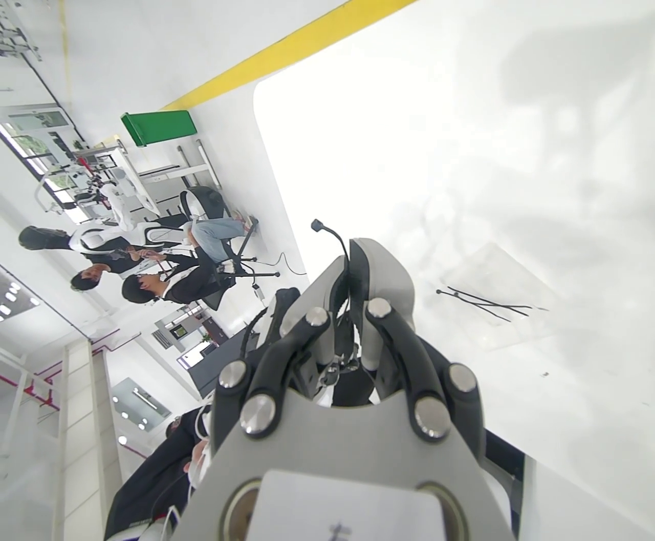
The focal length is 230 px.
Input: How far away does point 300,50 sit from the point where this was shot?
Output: 1043 mm or so.
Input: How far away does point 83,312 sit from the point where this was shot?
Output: 4453 mm or so.
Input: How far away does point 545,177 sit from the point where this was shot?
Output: 190 mm or so.
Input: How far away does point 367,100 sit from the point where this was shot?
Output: 257 mm or so.
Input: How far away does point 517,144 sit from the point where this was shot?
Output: 192 mm or so.
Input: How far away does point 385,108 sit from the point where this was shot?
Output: 248 mm or so.
